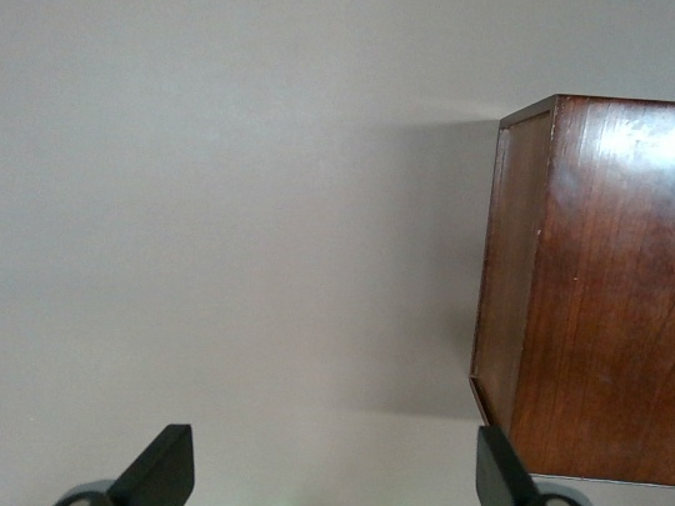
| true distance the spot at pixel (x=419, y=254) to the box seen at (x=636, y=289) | 27.5 cm |
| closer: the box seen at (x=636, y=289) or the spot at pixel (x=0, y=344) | the box seen at (x=636, y=289) |
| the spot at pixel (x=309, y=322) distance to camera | 66.2 cm |
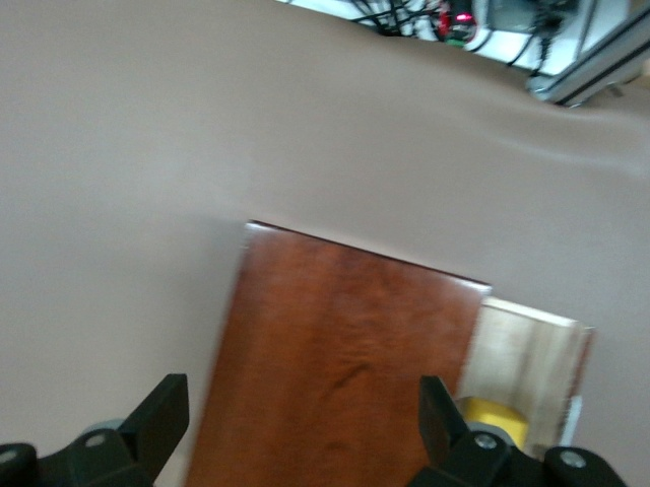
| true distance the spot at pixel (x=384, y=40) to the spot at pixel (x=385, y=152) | 17.8 cm |
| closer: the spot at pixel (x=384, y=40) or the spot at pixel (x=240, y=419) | the spot at pixel (x=240, y=419) |
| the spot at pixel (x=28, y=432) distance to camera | 65.2 cm |
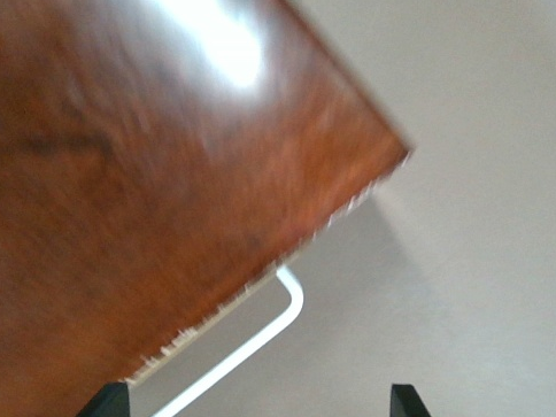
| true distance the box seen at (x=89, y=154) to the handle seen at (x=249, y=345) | 27.1 cm |
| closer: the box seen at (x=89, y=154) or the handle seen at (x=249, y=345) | the box |
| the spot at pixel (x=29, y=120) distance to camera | 22.6 cm |
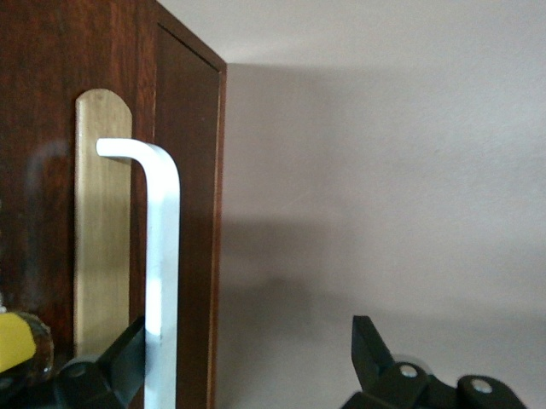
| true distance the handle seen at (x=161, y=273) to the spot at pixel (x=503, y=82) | 25.0 cm |
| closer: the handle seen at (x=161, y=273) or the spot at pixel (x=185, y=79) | the handle seen at (x=161, y=273) |
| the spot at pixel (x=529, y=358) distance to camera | 22.7 cm |
